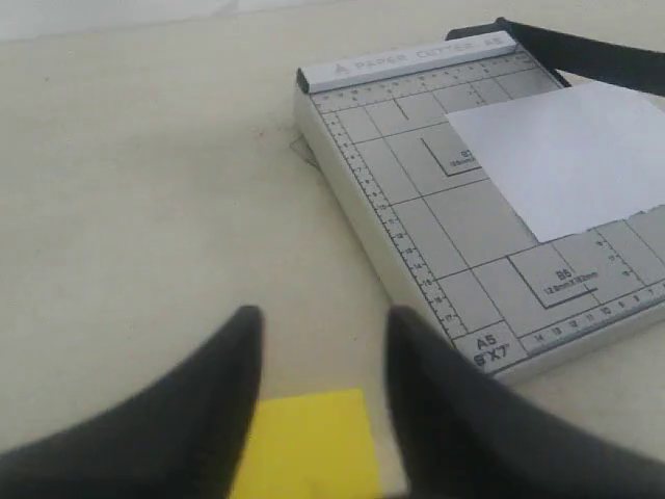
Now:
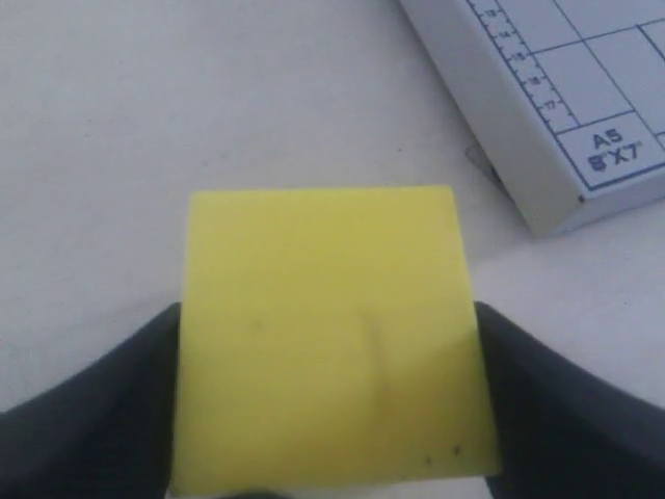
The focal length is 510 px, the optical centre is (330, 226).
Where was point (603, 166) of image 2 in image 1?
[483, 362]
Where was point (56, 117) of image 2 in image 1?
[107, 327]
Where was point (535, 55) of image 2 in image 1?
[438, 281]
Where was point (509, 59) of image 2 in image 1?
[421, 284]
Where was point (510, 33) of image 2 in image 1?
[421, 265]
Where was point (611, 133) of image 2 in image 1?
[489, 338]
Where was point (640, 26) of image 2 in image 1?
[508, 256]
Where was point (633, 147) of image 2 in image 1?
[503, 347]
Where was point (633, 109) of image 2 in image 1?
[503, 319]
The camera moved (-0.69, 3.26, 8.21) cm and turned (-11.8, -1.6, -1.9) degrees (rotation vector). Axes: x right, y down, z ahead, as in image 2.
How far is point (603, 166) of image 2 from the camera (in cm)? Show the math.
Match in image 1: (483, 362)
Lens distortion: small
With the camera's turn undone = (483, 362) rotated by (11.8, 1.6, 1.9) degrees = (490, 260)
Disparity in x = 490 - 603 = -113 px
Pixels from centre = 490 - 330 = 160 px
Depth = (focal length * move right - pixels from centre * move ahead) / disparity = (510 * (-0.69) - 160 * 8.21) / (-113) = (-351.9 - 1313.6) / (-113) = -1665.5 / (-113) = 14.7 cm
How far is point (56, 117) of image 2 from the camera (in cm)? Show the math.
Match in image 1: (107, 327)
Lens distortion: small
With the camera's turn undone = (107, 327) rotated by (11.8, 1.6, 1.9) degrees = (126, 213)
Disparity in y = 213 - 117 = 96 px
Pixels from centre = 213 - 226 = -13 px
Depth = (focal length * move down - pixels from centre * move ahead) / disparity = (510 * 3.26 - (-13) * 8.21) / 96 = (1662.6 - (-106.73)) / 96 = 1769.33 / 96 = 18.4 cm
